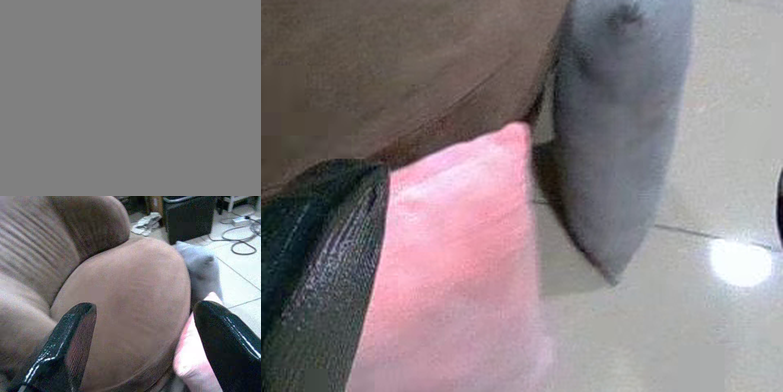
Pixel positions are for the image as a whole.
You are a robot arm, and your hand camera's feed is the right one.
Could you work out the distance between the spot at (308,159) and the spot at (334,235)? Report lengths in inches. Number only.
15.1
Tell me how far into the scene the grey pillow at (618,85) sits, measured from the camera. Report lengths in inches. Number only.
22.8
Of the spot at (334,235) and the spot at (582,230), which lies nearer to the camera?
spot at (334,235)
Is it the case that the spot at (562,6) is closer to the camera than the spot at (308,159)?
no
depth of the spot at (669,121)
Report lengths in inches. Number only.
25.9
